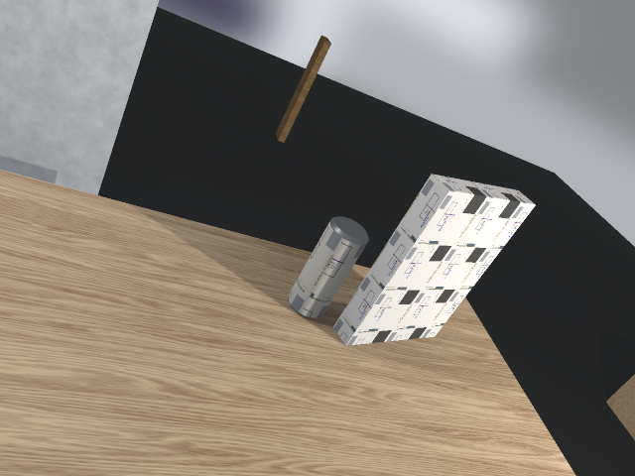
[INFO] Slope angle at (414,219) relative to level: 90 deg
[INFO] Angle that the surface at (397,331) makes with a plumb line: 0 deg
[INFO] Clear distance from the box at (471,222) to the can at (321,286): 0.020 metres
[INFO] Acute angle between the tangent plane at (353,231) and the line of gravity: 89 deg
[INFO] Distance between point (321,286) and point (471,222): 0.197 metres
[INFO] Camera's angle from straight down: 62 deg
